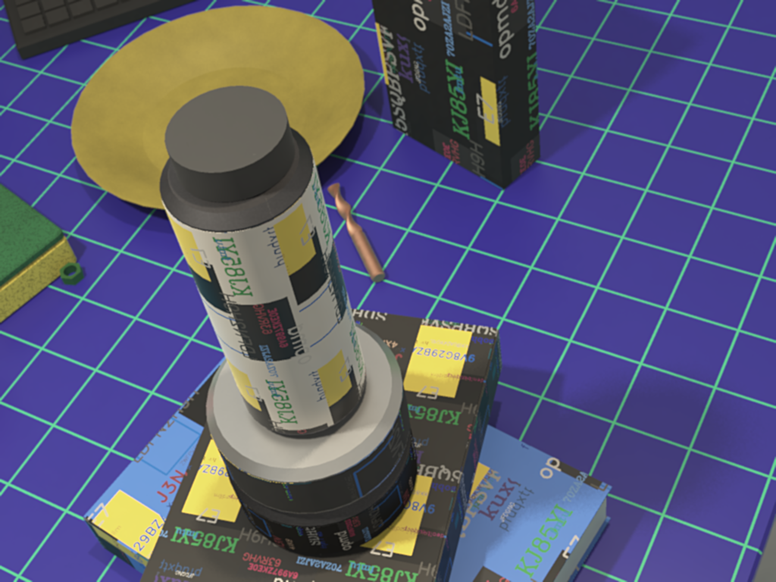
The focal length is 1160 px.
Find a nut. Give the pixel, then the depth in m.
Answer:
[70,270], 0.738 m

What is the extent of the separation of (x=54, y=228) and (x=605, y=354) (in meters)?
0.34

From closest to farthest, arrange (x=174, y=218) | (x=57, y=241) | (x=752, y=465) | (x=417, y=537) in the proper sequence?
(x=174, y=218) < (x=417, y=537) < (x=752, y=465) < (x=57, y=241)

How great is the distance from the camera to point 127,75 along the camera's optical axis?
0.83 metres

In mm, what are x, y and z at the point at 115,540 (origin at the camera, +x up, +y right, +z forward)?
(-124, -136, 579)

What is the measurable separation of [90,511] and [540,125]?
380mm

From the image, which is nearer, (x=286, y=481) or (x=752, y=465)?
(x=286, y=481)

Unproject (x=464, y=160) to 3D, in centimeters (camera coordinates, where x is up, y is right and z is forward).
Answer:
(8.4, 4.9, 74.5)

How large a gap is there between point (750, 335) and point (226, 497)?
302mm

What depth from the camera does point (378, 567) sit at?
515 millimetres

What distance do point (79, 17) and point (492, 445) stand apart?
0.51 meters

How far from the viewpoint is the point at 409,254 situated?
0.71m

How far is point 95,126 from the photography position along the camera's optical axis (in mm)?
797

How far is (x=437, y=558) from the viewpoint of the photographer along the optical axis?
514 millimetres

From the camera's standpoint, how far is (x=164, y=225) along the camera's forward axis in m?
0.76

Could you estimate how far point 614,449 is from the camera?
61.1 centimetres

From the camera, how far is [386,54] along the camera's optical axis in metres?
0.73

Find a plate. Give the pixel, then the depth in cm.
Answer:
(203, 63), 84.3 cm

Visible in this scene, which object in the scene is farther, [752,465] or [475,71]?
[475,71]
